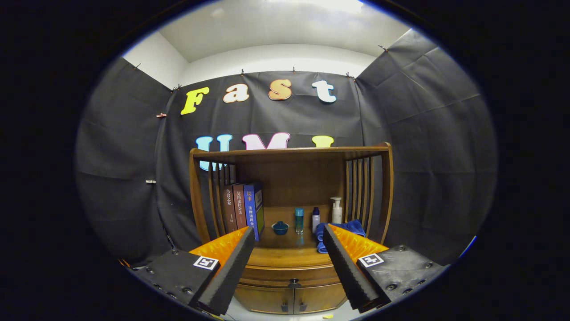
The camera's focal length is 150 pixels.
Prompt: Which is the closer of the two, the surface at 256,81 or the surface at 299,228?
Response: the surface at 299,228

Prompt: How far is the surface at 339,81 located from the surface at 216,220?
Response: 1.735 m

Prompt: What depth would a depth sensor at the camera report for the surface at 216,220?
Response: 0.427 m

